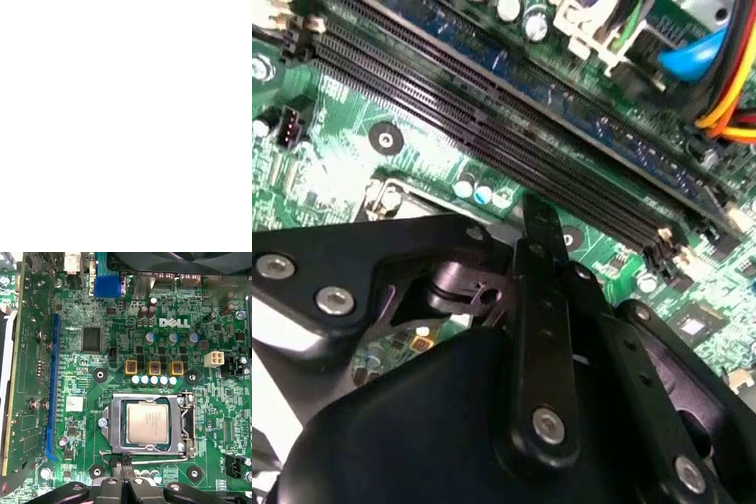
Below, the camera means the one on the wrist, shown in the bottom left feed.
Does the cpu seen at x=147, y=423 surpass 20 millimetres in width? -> Yes.
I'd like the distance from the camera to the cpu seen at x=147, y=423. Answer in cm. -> 15.9
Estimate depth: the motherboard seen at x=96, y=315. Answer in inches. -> 6.9
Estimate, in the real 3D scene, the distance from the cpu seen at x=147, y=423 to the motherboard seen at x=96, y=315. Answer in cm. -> 9.8
